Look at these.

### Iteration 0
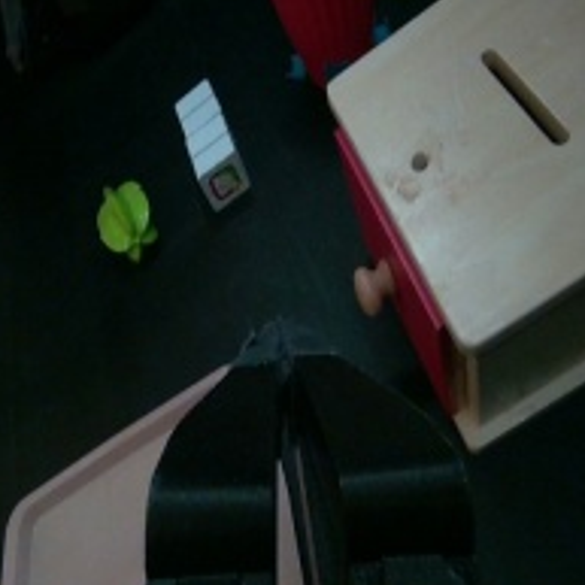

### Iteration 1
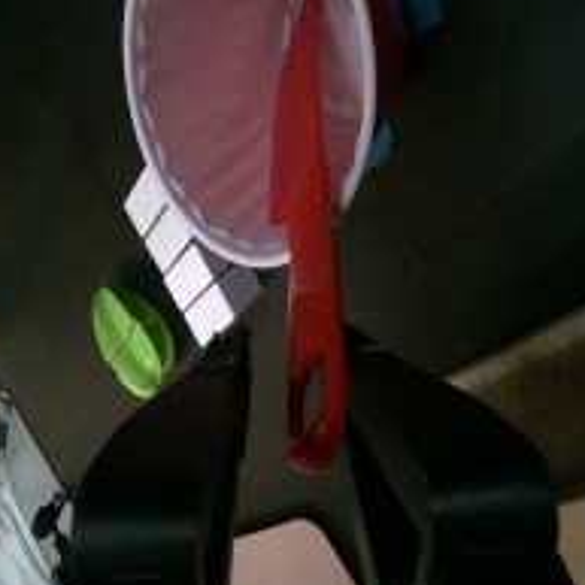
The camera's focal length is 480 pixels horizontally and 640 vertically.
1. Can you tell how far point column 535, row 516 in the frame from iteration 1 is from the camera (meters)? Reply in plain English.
The depth is 0.074 metres.
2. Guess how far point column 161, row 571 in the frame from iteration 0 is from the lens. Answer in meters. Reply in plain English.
Roughly 0.071 metres from the viewpoint.
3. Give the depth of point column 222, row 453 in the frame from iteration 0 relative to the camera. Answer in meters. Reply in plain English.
0.081 metres or so.
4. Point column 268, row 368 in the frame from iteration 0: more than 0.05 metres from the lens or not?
Yes.
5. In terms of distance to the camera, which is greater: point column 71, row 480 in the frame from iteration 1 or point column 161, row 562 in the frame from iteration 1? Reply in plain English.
Point column 71, row 480 in the frame from iteration 1, it's more distant.
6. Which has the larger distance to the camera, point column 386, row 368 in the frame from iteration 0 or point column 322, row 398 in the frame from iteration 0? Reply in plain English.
Point column 386, row 368 in the frame from iteration 0 is more distant.
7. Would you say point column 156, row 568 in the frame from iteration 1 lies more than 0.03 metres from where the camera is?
Yes.
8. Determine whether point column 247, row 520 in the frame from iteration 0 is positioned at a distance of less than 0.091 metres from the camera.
Yes.
